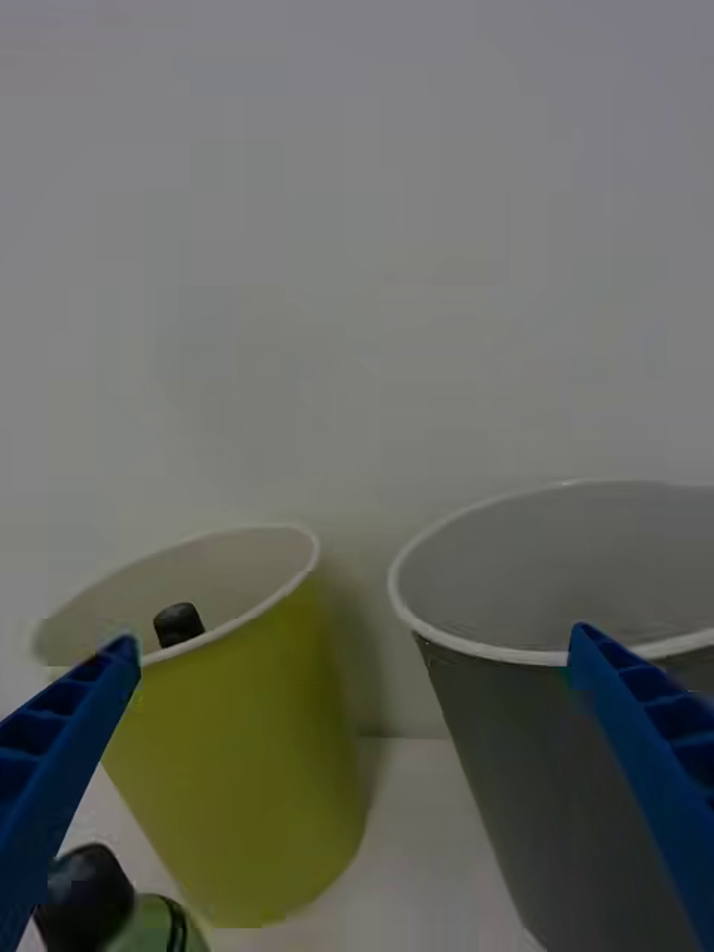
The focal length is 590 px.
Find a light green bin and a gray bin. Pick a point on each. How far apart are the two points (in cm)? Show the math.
Light green bin: pixel (246, 745), depth ≈ 35.0 cm
Gray bin: pixel (549, 772), depth ≈ 25.7 cm
Offset in the image plane ≈ 15.5 cm
Depth offset = 35.0 − 25.7 = 9.3 cm
Distance = √(offset in the image plane² + depth offset²) = √(15.5² + 9.3²) = 18.1 cm
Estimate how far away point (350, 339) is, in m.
0.410
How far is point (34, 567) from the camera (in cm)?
58.9
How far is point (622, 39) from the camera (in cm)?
30.6
